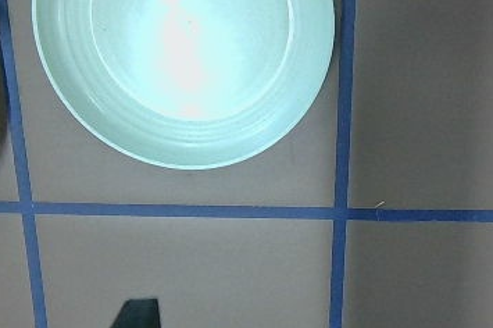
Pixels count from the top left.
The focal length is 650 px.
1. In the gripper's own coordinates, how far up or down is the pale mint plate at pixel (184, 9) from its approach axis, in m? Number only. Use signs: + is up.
+0.075
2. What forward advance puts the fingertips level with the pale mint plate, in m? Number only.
0.301
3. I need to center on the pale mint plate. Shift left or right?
left
